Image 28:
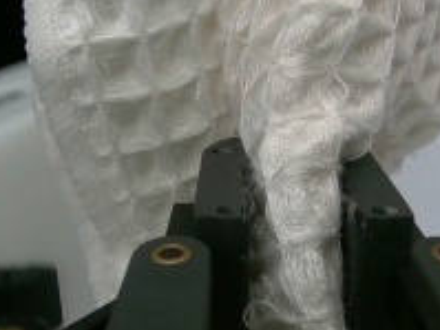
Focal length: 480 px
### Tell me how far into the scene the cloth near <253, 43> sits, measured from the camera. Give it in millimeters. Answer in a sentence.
The distance between the lens and the cloth near <253, 43> is 91 millimeters.

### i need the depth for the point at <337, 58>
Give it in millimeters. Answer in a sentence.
Seen from the camera, the point at <337, 58> lies at a depth of 87 millimeters.

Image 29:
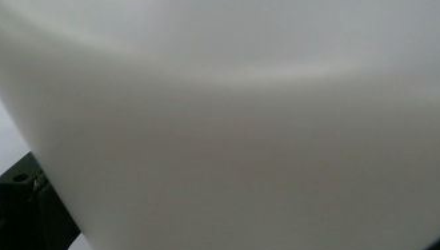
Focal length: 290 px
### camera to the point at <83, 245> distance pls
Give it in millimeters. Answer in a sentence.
In this image, the depth of the point at <83, 245> is roughly 164 millimeters.

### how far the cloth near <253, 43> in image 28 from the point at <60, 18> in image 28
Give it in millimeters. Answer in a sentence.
Between the cloth near <253, 43> in image 28 and the point at <60, 18> in image 28, the distance is 37 millimeters.

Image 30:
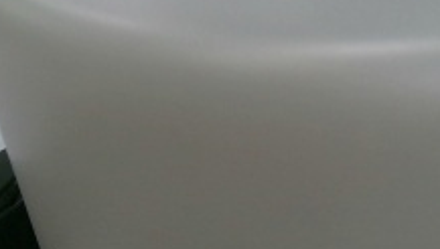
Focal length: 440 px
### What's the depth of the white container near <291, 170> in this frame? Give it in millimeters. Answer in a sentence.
The camera is separated from the white container near <291, 170> by 46 millimeters.

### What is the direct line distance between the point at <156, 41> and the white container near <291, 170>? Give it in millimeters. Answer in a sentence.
The Euclidean distance from the point at <156, 41> to the white container near <291, 170> measures 19 millimeters.

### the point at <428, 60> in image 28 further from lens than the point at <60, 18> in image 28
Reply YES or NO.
YES

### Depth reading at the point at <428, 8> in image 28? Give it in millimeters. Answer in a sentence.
In camera coordinates, the point at <428, 8> in image 28 has a depth of 105 millimeters.

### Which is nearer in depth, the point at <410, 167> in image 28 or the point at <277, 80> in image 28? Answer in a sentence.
Looking at the point at <410, 167> in image 28 and the point at <277, 80> in image 28, the camera sits closer to the point at <277, 80> in image 28.

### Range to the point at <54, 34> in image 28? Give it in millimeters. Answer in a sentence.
Along the camera's viewing axis, the point at <54, 34> in image 28 is 92 millimeters out.

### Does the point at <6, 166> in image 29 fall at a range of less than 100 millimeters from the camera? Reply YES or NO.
NO

